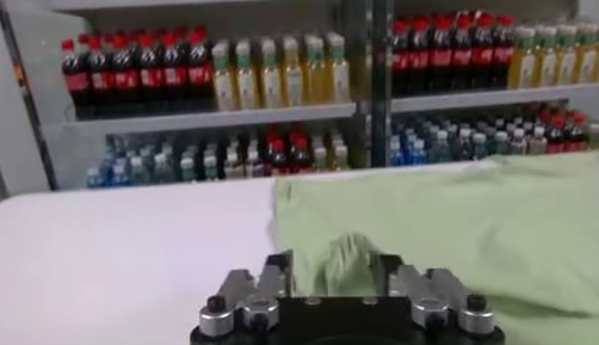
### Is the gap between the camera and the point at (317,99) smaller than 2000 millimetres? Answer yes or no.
yes

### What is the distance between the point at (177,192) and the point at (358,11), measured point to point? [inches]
32.5 inches

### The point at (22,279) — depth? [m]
0.371 metres

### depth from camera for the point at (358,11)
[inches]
43.5 inches

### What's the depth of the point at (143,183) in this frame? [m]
1.264 metres

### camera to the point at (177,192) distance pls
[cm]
52.7 centimetres

